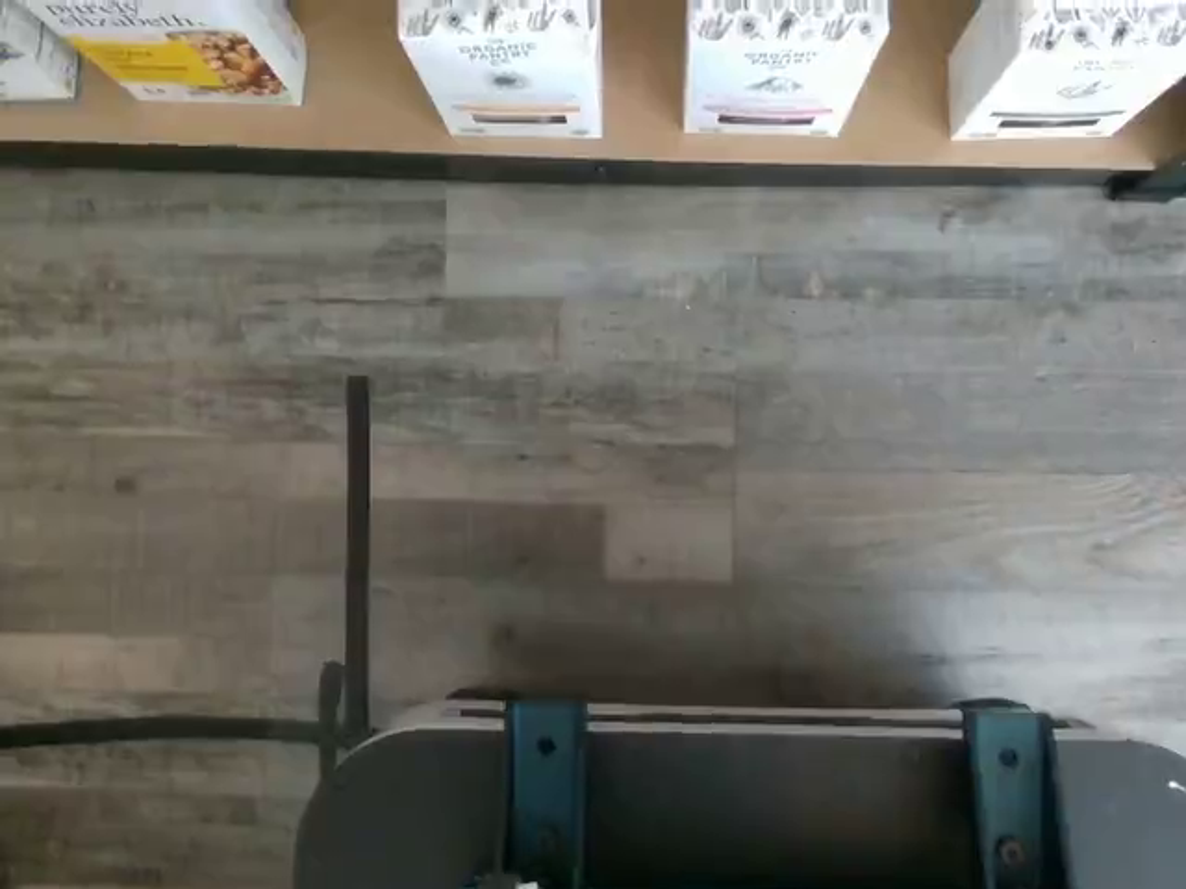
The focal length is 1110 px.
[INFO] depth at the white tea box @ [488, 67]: 29.1 in
